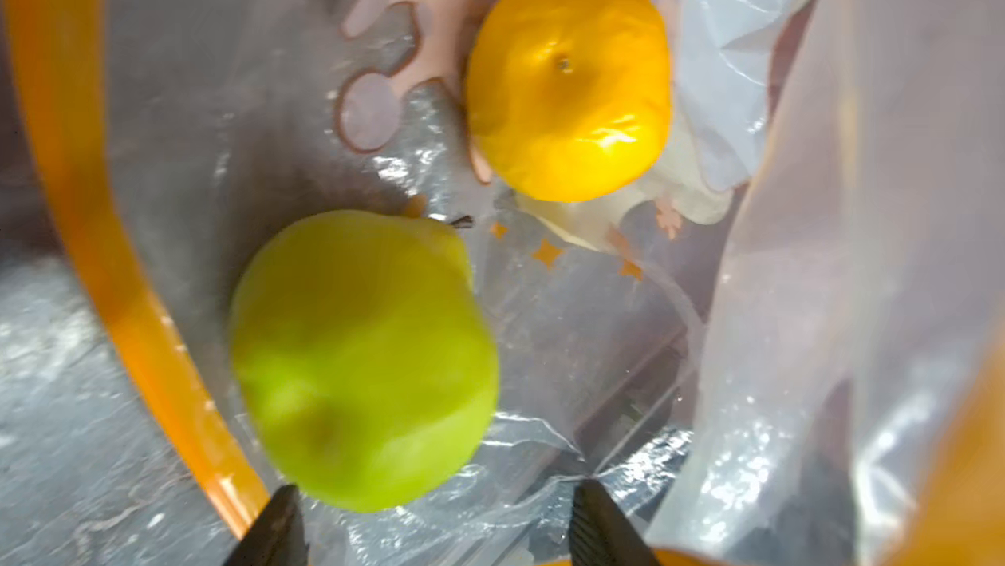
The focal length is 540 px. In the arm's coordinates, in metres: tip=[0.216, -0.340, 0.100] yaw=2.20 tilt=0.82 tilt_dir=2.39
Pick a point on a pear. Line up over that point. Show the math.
Pear: pixel (363, 358)
Where the gripper would land: (281, 375)
Gap right in the picture ≈ 0.013 m
Gap up in the picture ≈ 0.004 m
Picture right, in the arm's axes = (cos(yaw), sin(yaw)) = (cos(2.20), sin(2.20)) = (-0.589, 0.808)
Picture up, in the arm's axes = (-sin(yaw), cos(yaw)) = (-0.808, -0.589)
Move = gap right × picture right + gap up × picture up = 0.013 × (-0.589, 0.808) + 0.004 × (-0.808, -0.589) = (-0.011, 0.008) m
New position = tip + move = (0.216, -0.340) + (-0.011, 0.008) = (0.205, -0.332) m
Length of the move = √((-0.011)² + 0.008²) = 0.014 m
Lined up before the move (within 0.02 m)? 0.014 < 0.02, so yes
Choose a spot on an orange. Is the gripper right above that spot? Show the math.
Orange: pixel (570, 80)
Where the gripper would land: (281, 375)
Gap right in the picture ≈ 0.105 m
Gap up in the picture ≈ 0.057 m
Picture right, in the arm's axes = (cos(yaw), sin(yaw)) = (cos(2.20), sin(2.20)) = (-0.589, 0.808)
Picture up, in the arm's axes = (-sin(yaw), cos(yaw)) = (-0.808, -0.589)
Move = gap right × picture right + gap up × picture up = 0.105 × (-0.589, 0.808) + 0.057 × (-0.808, -0.589) = (-0.108, 0.051) m
New position = tip + move = (0.216, -0.340) + (-0.108, 0.051) = (0.108, -0.289) m
Length of the move = √((-0.108)² + 0.051²) = 0.119 m
Lined up (within 0.02 m)? 0.119 ≥ 0.02, so no
